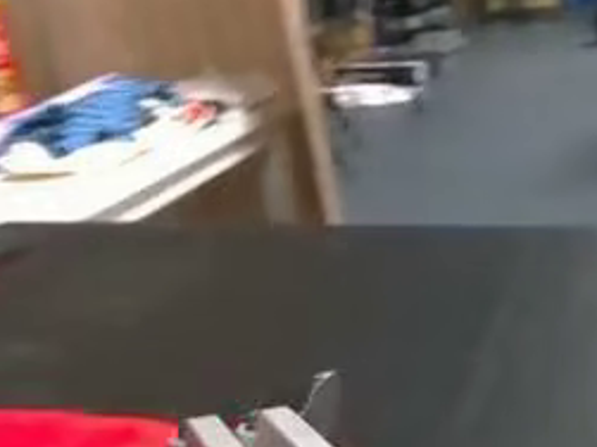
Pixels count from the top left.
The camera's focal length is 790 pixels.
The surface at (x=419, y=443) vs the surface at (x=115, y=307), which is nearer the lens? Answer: the surface at (x=419, y=443)
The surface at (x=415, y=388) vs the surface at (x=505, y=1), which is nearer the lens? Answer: the surface at (x=415, y=388)
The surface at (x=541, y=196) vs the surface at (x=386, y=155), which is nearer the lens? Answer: the surface at (x=541, y=196)
